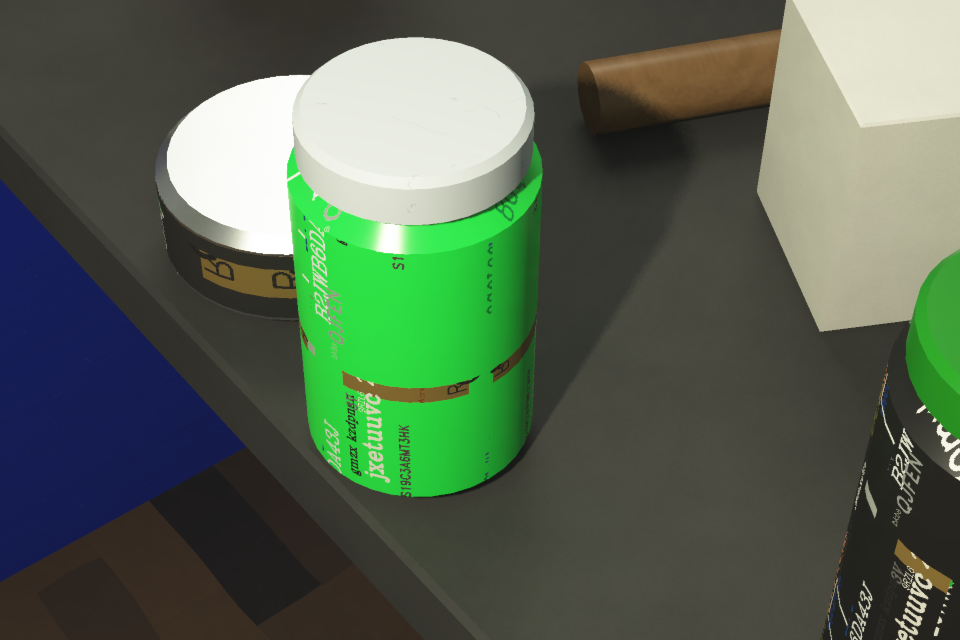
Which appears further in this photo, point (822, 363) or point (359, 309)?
point (822, 363)

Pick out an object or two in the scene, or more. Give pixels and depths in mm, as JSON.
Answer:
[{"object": "jar", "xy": [416, 262], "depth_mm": 424}]

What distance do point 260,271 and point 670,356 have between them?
12.5 centimetres

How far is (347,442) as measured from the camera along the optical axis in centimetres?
47.8

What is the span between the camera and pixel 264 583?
1.328 m

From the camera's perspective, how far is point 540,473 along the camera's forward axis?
1.637 feet

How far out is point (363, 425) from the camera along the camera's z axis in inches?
18.48

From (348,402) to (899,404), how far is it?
0.507 feet

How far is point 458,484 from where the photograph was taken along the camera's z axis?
0.484 m

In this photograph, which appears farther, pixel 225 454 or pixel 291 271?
pixel 225 454

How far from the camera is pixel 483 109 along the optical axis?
0.429 m

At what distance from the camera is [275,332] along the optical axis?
538mm

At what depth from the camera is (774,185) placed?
0.566 m

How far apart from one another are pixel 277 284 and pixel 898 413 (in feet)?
0.709

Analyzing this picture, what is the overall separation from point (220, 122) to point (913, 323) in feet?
0.855

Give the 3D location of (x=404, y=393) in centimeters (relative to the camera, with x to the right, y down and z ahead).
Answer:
(-1.9, 1.9, 45.6)

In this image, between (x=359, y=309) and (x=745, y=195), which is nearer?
(x=359, y=309)

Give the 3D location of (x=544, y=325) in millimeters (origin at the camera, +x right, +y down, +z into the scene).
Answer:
(20, 2, 541)
